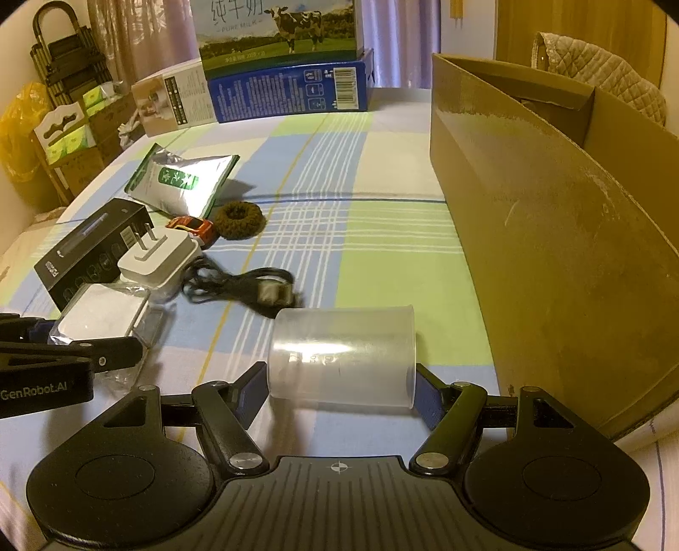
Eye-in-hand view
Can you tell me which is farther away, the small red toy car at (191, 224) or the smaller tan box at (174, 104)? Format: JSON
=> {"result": "smaller tan box"}
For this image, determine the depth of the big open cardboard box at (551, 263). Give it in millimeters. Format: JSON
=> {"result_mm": 99}
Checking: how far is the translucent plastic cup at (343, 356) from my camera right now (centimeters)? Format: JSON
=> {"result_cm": 13.0}
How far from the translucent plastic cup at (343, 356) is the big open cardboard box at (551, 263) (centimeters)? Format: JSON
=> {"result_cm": 9.1}
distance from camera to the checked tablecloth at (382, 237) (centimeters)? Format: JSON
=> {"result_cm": 25.0}
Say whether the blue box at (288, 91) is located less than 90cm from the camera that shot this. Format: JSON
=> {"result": true}
